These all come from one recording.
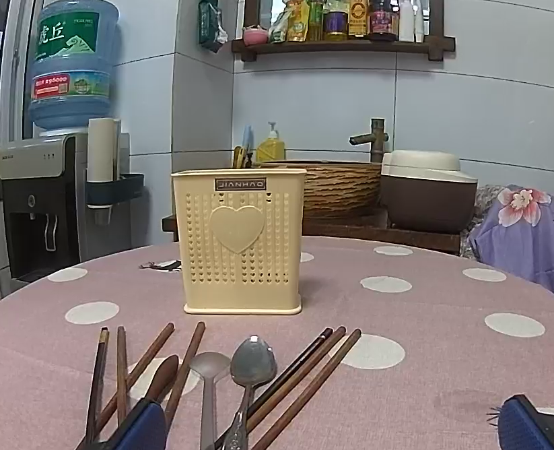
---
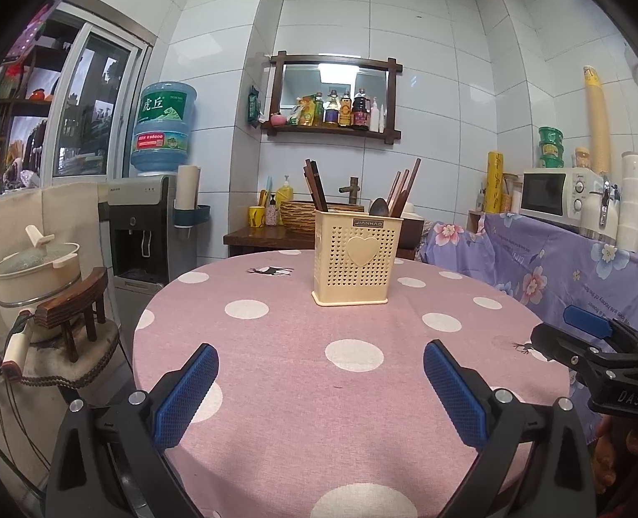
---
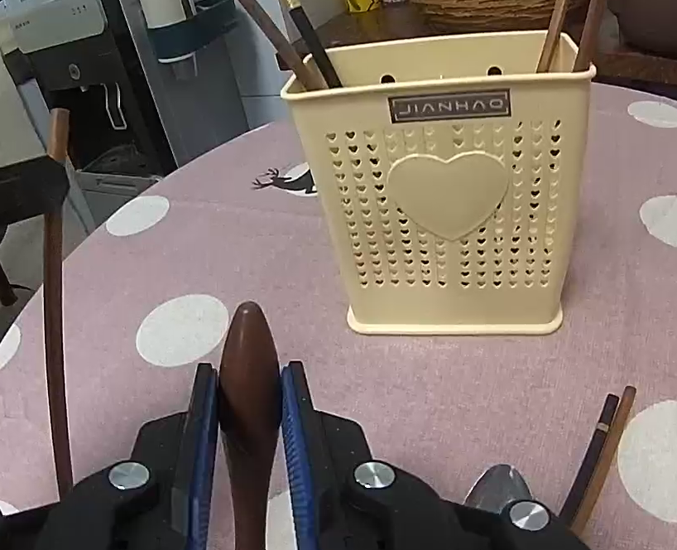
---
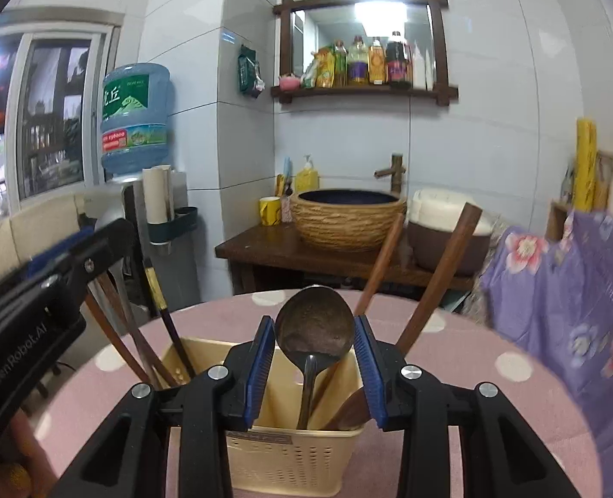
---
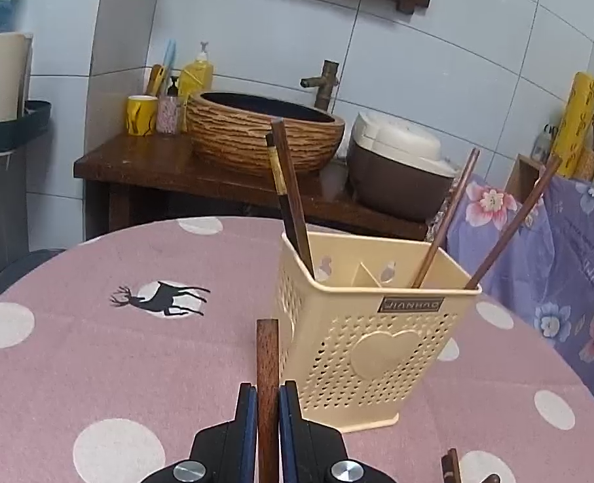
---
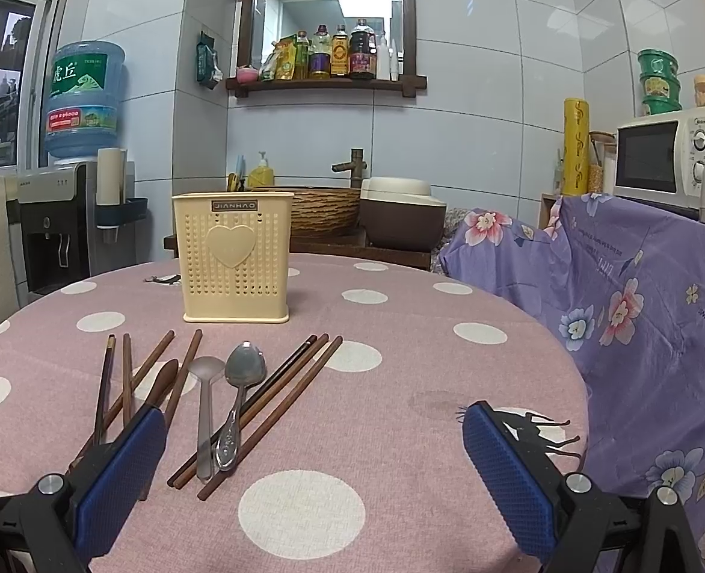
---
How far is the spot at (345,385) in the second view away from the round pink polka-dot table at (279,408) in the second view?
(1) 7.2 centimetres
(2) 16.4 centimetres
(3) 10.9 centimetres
1
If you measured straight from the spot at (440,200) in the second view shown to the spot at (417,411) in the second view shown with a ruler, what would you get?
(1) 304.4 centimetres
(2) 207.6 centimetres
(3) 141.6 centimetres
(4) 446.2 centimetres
3
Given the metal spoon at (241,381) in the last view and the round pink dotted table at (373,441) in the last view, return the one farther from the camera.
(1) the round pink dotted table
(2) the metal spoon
2
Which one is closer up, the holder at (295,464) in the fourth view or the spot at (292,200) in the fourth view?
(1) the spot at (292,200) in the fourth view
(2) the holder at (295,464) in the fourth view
2
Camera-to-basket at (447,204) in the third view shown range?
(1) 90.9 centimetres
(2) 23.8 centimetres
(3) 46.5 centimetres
2
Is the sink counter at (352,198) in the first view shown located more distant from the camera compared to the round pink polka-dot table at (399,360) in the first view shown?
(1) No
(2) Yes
2
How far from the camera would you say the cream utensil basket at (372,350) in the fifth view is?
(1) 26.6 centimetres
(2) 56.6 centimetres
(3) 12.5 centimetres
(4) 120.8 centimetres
1
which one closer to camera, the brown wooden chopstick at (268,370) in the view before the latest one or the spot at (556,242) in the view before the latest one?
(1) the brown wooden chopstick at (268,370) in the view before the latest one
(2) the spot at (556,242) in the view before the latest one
1
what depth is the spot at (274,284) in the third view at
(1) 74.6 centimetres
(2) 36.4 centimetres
2
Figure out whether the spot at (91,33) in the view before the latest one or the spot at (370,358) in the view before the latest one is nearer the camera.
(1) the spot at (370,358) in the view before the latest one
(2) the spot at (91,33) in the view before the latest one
1
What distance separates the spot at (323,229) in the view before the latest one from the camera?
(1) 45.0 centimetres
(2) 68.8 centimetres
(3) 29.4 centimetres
2
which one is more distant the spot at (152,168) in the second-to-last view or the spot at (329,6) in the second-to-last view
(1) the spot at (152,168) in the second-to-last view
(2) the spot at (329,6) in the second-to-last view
2
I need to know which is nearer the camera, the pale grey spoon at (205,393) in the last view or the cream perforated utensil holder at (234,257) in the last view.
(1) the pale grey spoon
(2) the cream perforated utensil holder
1
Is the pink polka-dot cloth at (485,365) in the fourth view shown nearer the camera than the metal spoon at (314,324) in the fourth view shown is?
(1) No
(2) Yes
1
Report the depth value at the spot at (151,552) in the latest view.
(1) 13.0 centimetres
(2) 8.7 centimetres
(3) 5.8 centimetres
1
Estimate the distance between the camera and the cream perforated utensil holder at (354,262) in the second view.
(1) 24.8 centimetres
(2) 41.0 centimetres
2
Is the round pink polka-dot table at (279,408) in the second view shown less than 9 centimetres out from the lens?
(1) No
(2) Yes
1
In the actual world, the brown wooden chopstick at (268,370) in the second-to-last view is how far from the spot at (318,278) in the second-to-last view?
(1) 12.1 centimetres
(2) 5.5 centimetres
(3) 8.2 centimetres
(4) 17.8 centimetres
4
